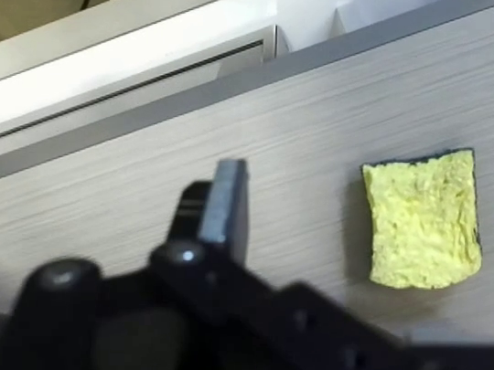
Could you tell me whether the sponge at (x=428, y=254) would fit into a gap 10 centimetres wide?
yes
